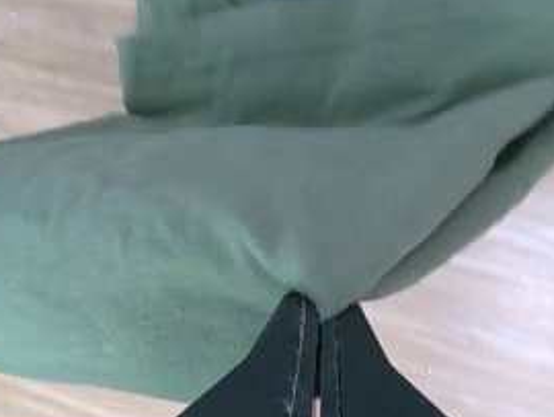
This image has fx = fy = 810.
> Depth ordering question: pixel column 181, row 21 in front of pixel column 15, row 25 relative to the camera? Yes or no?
Yes.
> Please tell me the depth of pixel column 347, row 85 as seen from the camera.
31 cm.
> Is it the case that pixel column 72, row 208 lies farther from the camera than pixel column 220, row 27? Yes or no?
No.
